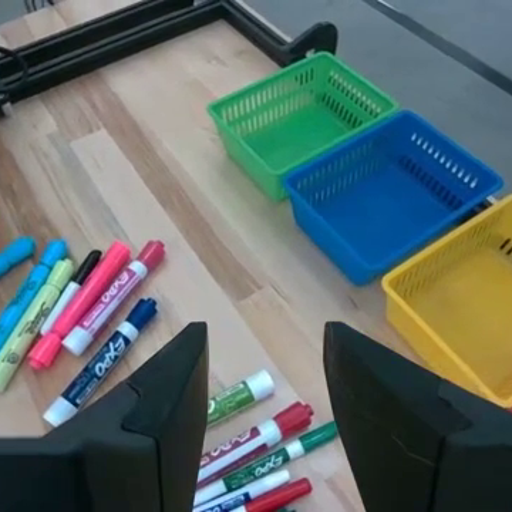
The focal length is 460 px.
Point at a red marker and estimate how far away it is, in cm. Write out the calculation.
Pixel: (41, 356)
Edge pixels: (33, 368), (125, 244)
Size in pixels = √((125 - 33)² + (368 - 244)²) = 154 px
Real size ≈ 12.6 cm
Depth = focal length · real size / size in pixels = 460 · 12.6 / 154 = 37.6 cm
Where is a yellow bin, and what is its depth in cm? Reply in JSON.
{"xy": [507, 296], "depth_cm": 38.2}
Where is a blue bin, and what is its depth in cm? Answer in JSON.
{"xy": [388, 189], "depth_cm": 45.0}
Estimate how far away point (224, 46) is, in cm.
59.4
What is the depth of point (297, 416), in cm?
32.8
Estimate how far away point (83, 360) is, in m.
0.37
